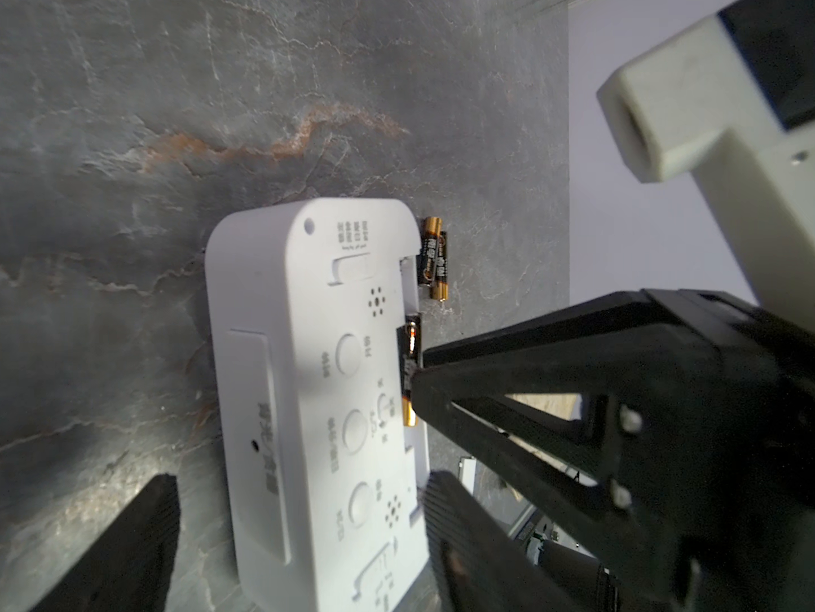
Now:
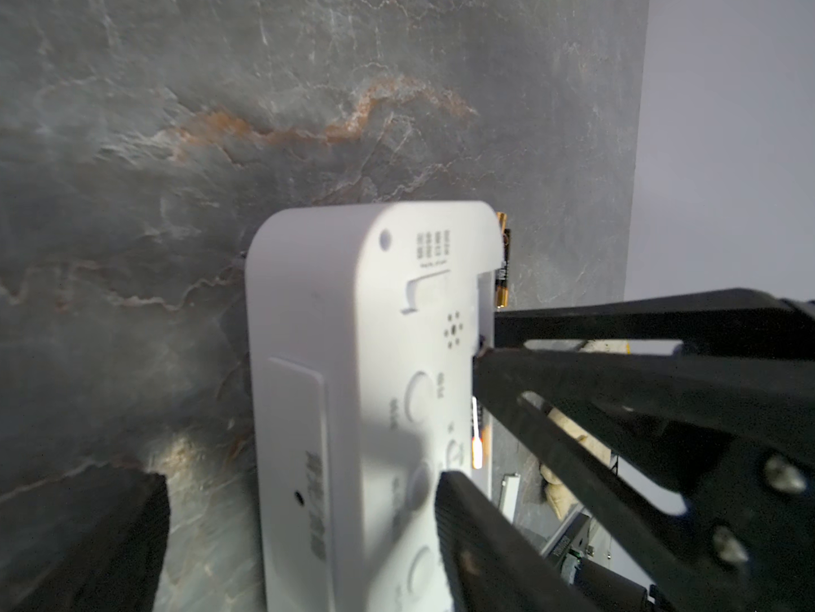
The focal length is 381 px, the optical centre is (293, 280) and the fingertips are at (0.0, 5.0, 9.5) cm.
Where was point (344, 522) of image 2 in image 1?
[290, 456]
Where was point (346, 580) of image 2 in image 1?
[294, 505]
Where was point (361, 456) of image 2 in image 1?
[298, 398]
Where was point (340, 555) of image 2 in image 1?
[289, 485]
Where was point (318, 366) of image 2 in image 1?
[263, 330]
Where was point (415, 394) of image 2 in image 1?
[344, 351]
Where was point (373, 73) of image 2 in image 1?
[312, 101]
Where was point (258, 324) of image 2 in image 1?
[216, 307]
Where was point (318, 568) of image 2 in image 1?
[273, 501]
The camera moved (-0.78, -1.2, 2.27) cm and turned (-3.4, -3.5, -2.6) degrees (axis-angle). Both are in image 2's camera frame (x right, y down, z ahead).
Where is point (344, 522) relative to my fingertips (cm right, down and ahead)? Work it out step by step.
In image 1: (290, 456)
Lens distortion: small
With the camera's turn undone = (290, 456) rotated by (3.4, 3.5, 2.6) degrees = (306, 430)
Shift in y = 430 − 522 = -92 px
Pixels from centre = 430 − 280 = 150 px
Depth = (focal length × move down − pixels from centre × move ahead) ÷ shift = (381 × (-1.2) − 150 × 2.27) ÷ (-92) = (-457.2 − 340.5) ÷ (-92) = -797.7 ÷ (-92) = 8.7 cm
Right of the camera ≈ 1.2 cm
Down from the camera ≈ 5.2 cm
Offset = (right, down, depth) − fingertips = (1.2, 5.2, 8.7) − (0.0, 5.0, 9.5) = (1.2, 0.2, -0.8) cm
Between the fingers? yes
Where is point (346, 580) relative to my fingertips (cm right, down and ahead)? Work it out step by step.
In image 1: (294, 505)
Lens distortion: small
With the camera's turn undone = (294, 505) rotated by (3.4, 3.5, 2.6) degrees = (307, 476)
Shift in y = 476 − 580 = -104 px
Pixels from centre = 476 − 280 = 196 px
Depth = (focal length × move down − pixels from centre × move ahead) ÷ shift = (381 × (-1.2) − 196 × 2.27) ÷ (-104) = (-457.2 − 444.92) ÷ (-104) = -902.12 ÷ (-104) = 8.7 cm
Right of the camera ≈ 1.2 cm
Down from the camera ≈ 6.4 cm
Offset = (right, down, depth) − fingertips = (1.2, 6.4, 8.7) − (0.0, 5.0, 9.5) = (1.2, 1.4, -0.8) cm
Between the fingers? yes
